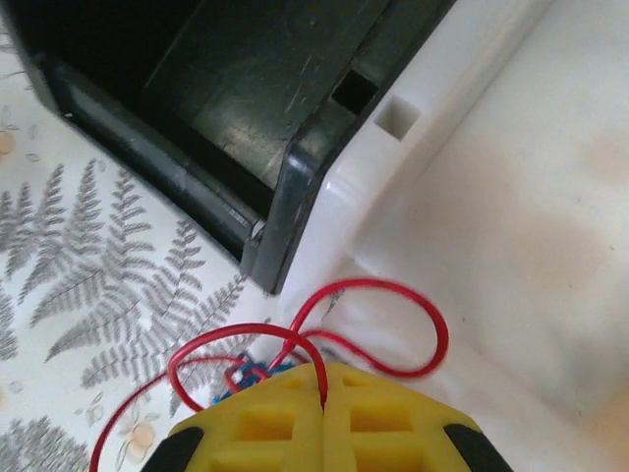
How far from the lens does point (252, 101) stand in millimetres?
159

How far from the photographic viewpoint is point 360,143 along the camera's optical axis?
2.86 inches

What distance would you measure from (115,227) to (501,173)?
163 mm

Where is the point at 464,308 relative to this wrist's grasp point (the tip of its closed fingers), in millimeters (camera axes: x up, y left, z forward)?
(9, -53, 49)

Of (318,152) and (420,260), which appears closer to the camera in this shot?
(318,152)

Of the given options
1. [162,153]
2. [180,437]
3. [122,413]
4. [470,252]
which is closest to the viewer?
[180,437]

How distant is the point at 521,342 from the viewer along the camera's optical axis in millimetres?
137

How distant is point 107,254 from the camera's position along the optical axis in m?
0.17

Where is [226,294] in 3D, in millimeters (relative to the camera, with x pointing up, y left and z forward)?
(-25, 38, 161)

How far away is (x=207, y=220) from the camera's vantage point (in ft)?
0.41

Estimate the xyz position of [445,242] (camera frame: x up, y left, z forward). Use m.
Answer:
(-0.002, -0.048, 0.143)

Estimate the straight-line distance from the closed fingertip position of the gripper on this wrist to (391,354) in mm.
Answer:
52

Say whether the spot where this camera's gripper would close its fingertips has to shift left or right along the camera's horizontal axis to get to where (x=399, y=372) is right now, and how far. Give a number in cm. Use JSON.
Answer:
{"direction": "right", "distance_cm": 2.8}

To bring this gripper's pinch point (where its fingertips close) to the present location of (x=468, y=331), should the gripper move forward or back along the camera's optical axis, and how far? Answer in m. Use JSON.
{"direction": "forward", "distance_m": 0.048}

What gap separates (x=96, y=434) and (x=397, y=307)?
146 mm

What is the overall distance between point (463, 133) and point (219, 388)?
141 mm

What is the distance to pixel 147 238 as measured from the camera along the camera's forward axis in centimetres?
16.9

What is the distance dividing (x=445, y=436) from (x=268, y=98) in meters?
0.14

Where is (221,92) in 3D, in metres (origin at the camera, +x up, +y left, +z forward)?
(0.060, 0.041, 0.162)

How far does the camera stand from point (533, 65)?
138 mm

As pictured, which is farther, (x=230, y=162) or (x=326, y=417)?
(x=230, y=162)

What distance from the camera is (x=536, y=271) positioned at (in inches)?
5.37

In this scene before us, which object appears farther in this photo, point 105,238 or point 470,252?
point 105,238

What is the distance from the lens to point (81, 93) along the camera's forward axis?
126 mm

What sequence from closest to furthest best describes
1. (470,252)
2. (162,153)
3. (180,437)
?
(180,437) < (162,153) < (470,252)

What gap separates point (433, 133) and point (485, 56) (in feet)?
0.05

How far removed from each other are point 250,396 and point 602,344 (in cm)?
12.6
